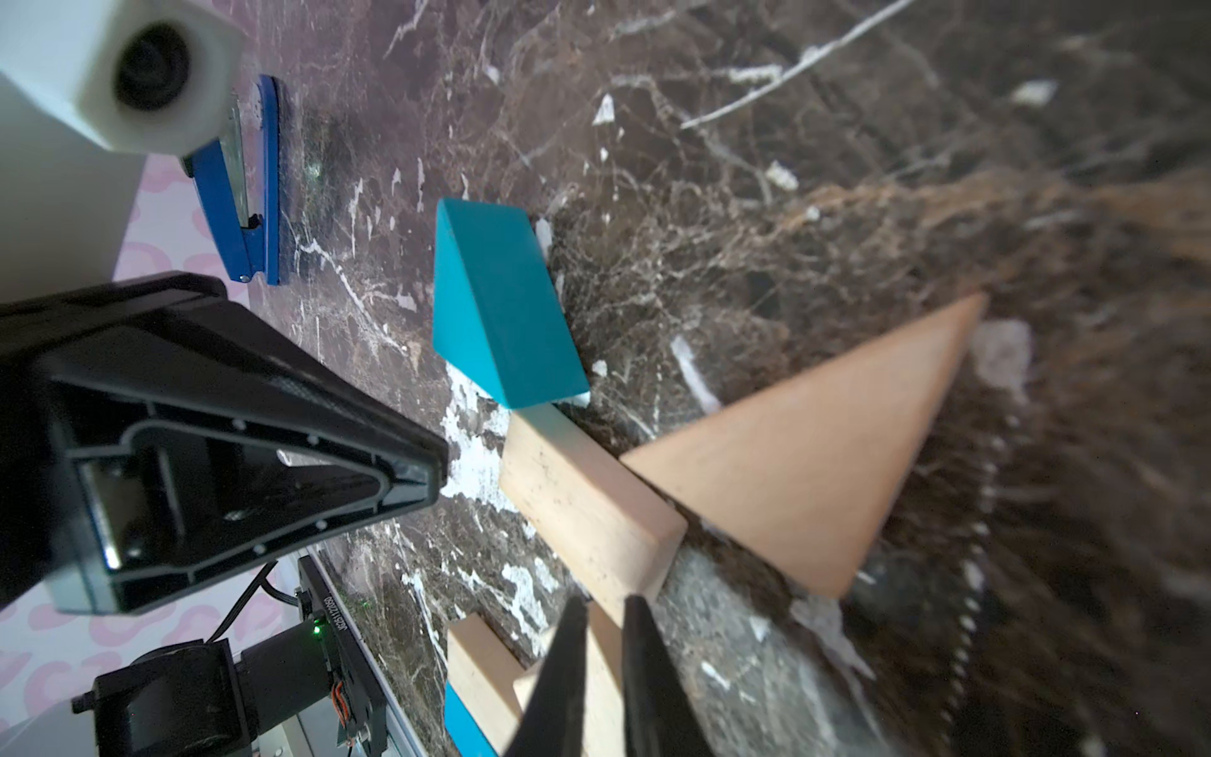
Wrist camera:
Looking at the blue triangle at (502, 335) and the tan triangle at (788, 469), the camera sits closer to the tan triangle.
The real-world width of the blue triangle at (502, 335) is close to 3.5 cm.
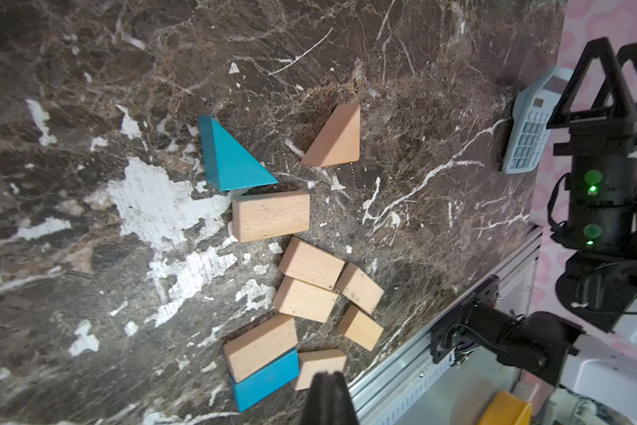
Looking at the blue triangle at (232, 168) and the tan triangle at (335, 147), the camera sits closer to the blue triangle.
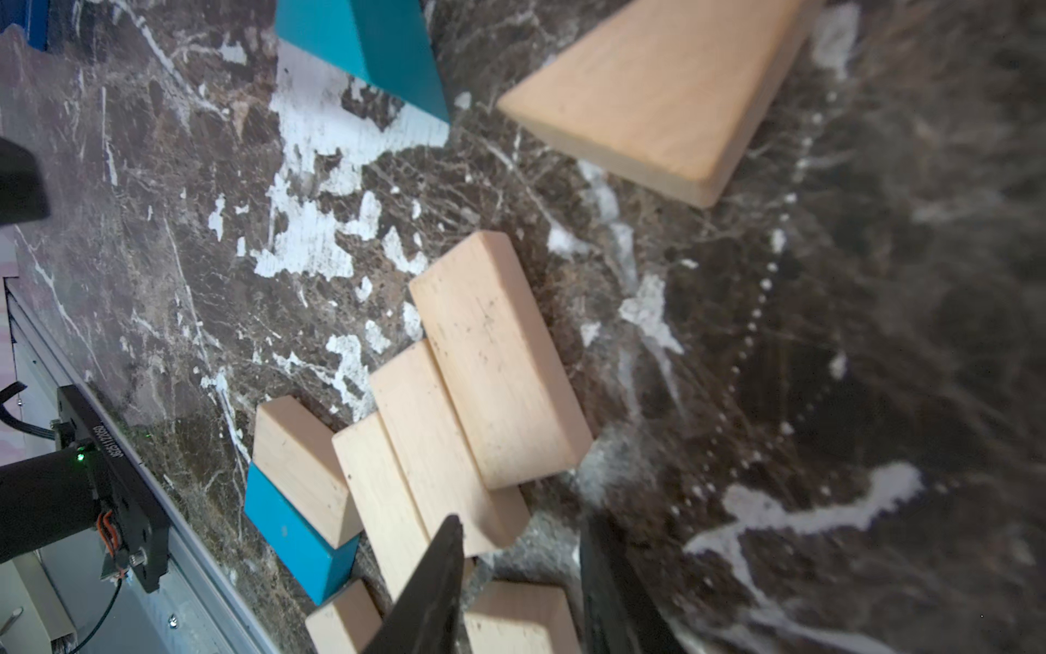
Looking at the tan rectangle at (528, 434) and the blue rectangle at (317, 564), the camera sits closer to the tan rectangle.
